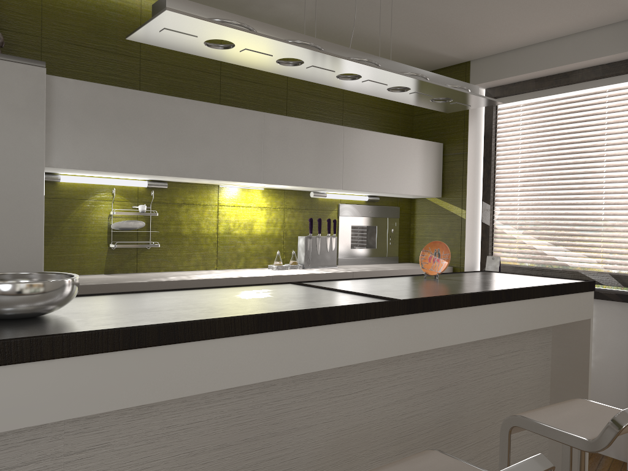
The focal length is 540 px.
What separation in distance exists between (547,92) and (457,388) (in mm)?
2422

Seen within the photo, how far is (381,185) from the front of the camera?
3926mm

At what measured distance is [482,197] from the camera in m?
4.25

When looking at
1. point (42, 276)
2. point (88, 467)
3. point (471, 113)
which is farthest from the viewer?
point (471, 113)

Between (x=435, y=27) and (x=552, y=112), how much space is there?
10.1 metres

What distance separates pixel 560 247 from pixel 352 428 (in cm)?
245

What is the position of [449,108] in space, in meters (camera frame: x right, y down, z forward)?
(0.68, -0.63, 2.72)

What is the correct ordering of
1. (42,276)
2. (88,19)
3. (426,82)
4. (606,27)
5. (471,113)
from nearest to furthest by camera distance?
(42,276) < (426,82) < (88,19) < (606,27) < (471,113)

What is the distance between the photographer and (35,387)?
1.19 meters

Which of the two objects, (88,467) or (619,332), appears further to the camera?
(619,332)

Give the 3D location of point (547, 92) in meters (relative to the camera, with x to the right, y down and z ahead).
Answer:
(1.66, -1.02, 3.86)

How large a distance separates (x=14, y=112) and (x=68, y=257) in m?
0.88

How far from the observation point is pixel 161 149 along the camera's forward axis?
9.48 feet

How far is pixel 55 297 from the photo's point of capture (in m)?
1.39

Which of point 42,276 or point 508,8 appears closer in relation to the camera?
point 42,276

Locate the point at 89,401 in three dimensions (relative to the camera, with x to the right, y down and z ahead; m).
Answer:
(-0.52, 0.38, 1.26)

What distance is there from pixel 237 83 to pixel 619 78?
8.07 ft

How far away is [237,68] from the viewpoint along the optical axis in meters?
3.54

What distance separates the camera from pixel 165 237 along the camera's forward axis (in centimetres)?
327

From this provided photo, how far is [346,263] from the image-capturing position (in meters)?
4.17

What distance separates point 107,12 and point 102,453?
2.46 meters

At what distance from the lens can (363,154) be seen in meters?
3.80
